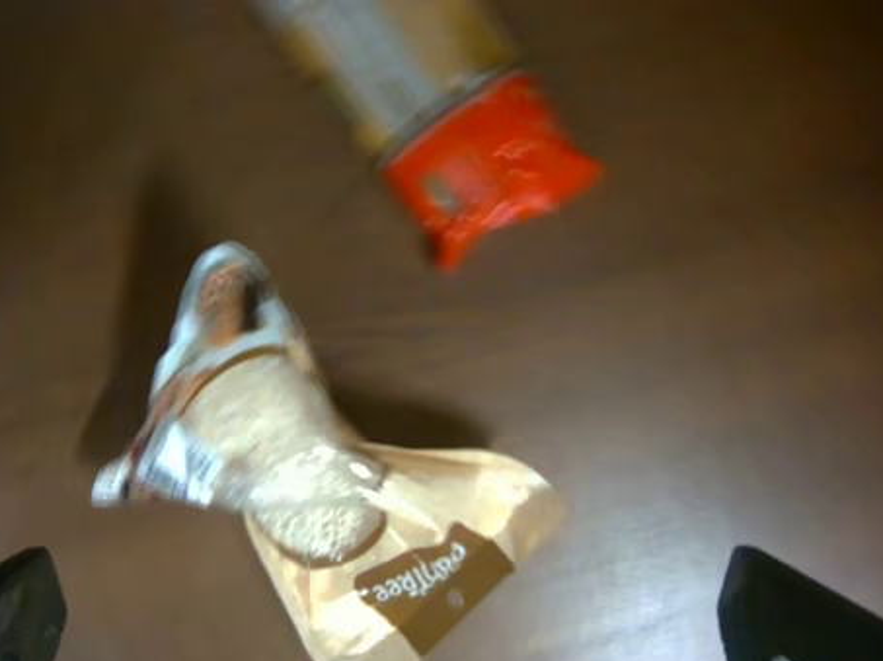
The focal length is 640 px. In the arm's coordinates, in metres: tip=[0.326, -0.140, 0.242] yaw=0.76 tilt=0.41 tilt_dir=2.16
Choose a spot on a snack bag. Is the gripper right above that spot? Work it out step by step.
Snack bag: at (392, 529)
Spot straight below the gripper: (366, 403)
Offset right in the picture ≈ 0.012 m
Offset up in the picture ≈ -0.057 m
Picture right, in the arm's axes = (cos(yaw), sin(yaw)) = (cos(0.76), sin(0.76)) = (0.725, 0.689)
Picture up, in the arm's axes = (-sin(yaw), cos(yaw)) = (-0.689, 0.725)
Move = offset right * picture right + offset up * picture up = 0.012 * (0.725, 0.689) + (-0.057) * (-0.689, 0.725) = (0.048, -0.033) m
Target = tip + move = (0.326, -0.140) + (0.048, -0.033) = (0.374, -0.173) m
Distance to move = sqrt(0.048^2 + (-0.033)^2) = 0.058 m
Lined up (within 0.02 m)? 0.058 >= 0.02, so no
